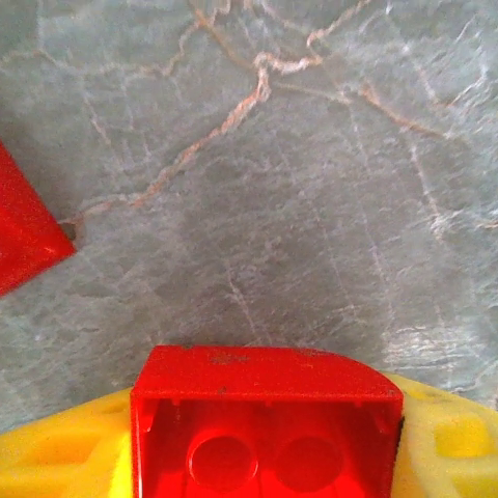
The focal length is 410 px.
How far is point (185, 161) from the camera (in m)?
0.090
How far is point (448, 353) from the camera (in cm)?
10.3
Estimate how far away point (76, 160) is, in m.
0.088
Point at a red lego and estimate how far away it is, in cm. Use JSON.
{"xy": [233, 422], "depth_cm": 7.1}
